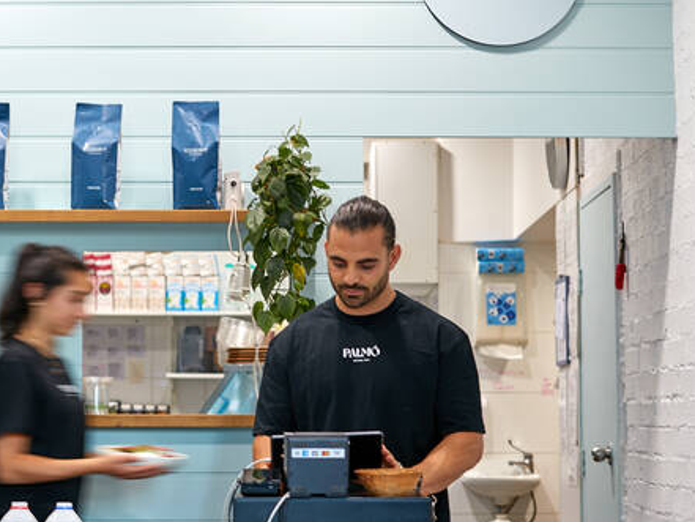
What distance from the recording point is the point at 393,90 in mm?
4605

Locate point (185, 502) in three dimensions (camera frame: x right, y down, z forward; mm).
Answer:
(-525, 780, 4402)

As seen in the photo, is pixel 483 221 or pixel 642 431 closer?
pixel 642 431

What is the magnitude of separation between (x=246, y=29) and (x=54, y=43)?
65 centimetres

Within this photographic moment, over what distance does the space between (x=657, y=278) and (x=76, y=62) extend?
2.11 m

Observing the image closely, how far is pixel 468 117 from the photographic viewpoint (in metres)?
4.60

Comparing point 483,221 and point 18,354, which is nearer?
point 18,354

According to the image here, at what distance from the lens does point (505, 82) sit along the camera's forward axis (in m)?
4.63

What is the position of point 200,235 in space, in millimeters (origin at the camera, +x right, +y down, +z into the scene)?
(-481, -83, 4472)

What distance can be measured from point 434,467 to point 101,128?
172cm

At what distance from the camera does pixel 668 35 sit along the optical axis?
15.3ft

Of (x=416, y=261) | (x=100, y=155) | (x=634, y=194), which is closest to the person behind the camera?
(x=100, y=155)

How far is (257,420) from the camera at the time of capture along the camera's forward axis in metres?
3.51

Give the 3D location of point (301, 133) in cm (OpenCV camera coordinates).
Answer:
(-15, -43, 459)

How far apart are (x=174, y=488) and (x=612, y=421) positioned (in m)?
1.81

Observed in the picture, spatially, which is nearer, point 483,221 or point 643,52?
point 643,52

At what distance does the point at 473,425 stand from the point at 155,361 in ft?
4.58

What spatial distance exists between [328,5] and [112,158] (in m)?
0.93

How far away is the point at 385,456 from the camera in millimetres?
2940

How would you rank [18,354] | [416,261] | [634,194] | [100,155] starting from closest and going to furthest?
[18,354] → [100,155] → [634,194] → [416,261]

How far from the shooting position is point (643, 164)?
4954mm

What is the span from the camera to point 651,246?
484cm

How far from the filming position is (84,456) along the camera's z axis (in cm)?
324
